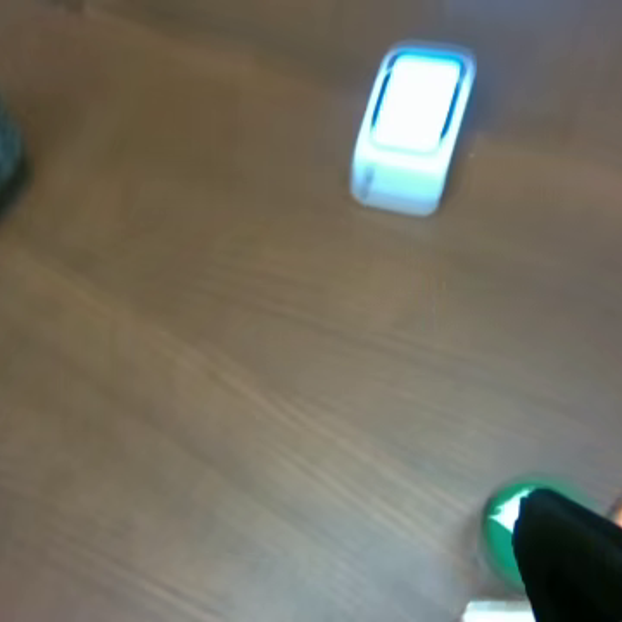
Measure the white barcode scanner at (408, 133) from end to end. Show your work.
Physical span ≈ 16.1 cm
Edges: (388, 209), (434, 44)
Span in the image = √((434 − 388)² + (209 − 44)²) = 171 px
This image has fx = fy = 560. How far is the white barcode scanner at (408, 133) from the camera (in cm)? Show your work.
Depth = focal length × physical span ÷ span in the image = 560 × 16.1 ÷ 171 = 52.7 cm
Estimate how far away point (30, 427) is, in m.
0.529
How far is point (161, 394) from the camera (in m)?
0.519
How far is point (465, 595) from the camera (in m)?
0.397
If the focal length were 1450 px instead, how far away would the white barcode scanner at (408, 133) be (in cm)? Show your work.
Depth = focal length × physical span ÷ span in the image = 1450 × 16.1 ÷ 171 = 136.5 cm
